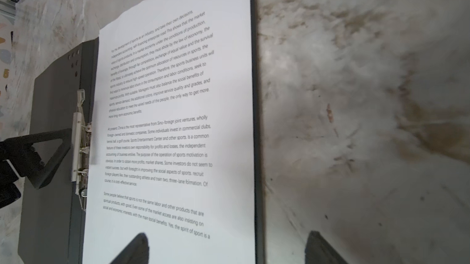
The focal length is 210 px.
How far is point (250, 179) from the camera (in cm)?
12.7
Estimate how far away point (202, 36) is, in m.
0.161
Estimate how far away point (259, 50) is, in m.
0.133
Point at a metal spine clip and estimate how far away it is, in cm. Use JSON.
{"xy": [80, 128], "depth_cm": 22.9}
